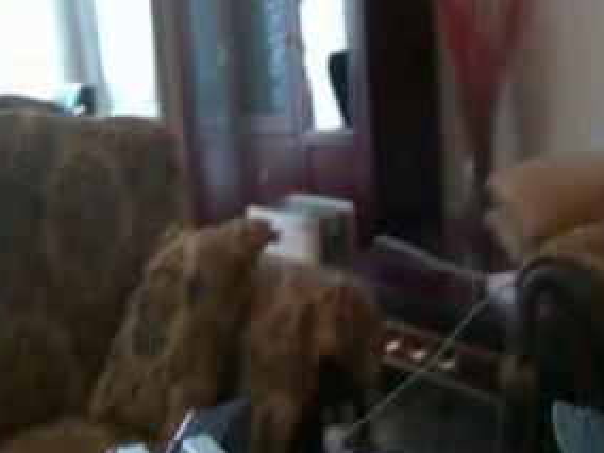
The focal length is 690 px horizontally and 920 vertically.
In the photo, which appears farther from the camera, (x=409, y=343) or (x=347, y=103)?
(x=347, y=103)

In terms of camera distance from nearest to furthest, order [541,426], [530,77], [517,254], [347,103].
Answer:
[541,426] → [517,254] → [530,77] → [347,103]

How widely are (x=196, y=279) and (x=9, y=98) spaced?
2.271ft

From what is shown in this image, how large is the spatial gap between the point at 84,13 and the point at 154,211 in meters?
2.21

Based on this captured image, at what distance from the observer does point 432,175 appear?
2936mm

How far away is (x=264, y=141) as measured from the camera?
3.39 metres

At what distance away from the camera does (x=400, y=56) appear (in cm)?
278.3

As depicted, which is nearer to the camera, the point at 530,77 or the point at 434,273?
the point at 434,273

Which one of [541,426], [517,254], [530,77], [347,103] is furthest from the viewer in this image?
[347,103]

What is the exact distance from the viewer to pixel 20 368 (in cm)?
168.7

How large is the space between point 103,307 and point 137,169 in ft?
0.95

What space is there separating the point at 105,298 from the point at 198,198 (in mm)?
2150

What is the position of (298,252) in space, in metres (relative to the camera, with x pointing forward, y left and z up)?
(2.524, 0.006, -0.067)

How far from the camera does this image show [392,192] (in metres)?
2.81

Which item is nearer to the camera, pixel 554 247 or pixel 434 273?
pixel 554 247

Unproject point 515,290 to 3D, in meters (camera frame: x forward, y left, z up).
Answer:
(1.632, -0.515, -0.114)

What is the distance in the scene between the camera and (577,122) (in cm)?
240.6

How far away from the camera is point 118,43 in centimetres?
391.1

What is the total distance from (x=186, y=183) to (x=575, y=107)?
1.39m

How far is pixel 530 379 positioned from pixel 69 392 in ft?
3.65

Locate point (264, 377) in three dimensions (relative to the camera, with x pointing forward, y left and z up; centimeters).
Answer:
(147.3, 7.4, -23.6)

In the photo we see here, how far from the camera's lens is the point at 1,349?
1.67 meters

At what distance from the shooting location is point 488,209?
254.9 centimetres
